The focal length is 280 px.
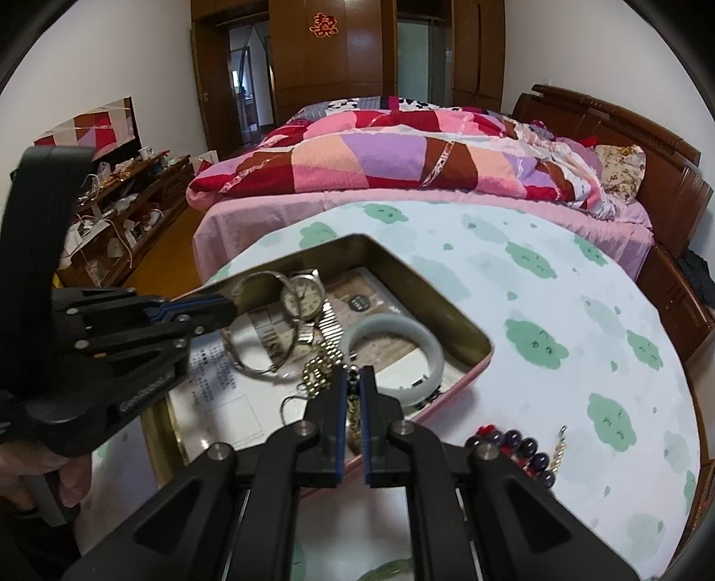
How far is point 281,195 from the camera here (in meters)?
0.730

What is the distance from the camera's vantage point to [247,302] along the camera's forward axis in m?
0.211

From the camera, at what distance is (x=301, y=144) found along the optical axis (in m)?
0.775

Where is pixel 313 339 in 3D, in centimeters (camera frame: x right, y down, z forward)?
(-2.7, 2.6, 20.6)

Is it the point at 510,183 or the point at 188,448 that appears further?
the point at 510,183

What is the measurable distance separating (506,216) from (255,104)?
15.751 feet

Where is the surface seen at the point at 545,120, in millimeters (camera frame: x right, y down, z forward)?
(1576, -1484, 1385)

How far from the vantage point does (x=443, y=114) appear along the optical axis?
2.947 ft

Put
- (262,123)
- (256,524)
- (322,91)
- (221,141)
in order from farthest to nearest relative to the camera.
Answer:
(262,123), (221,141), (322,91), (256,524)

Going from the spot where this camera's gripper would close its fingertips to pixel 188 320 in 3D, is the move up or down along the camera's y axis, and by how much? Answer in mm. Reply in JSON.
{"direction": "up", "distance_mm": 28}

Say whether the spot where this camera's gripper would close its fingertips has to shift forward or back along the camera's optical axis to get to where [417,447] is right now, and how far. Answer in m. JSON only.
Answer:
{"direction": "back", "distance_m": 0.061}

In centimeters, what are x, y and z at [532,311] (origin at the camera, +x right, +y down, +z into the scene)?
(17.3, 0.6, 21.8)

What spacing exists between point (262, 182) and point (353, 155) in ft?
0.912

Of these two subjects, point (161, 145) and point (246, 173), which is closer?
point (246, 173)

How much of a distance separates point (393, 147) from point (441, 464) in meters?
0.838

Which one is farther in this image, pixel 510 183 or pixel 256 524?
pixel 510 183

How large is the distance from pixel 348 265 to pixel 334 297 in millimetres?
35

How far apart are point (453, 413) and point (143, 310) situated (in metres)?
0.208

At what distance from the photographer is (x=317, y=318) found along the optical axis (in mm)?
211

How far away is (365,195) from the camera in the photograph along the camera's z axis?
0.721 m

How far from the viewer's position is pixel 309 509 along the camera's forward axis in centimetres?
12.3

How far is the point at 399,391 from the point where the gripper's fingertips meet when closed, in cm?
4.2

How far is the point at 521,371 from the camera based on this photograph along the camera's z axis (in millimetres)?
179

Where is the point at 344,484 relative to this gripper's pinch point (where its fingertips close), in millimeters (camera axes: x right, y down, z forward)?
(-4, 68, 5)

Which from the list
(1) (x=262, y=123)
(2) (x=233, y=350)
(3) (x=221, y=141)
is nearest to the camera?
(2) (x=233, y=350)

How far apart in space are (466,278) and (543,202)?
0.820 meters

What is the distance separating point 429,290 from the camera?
0.185 meters
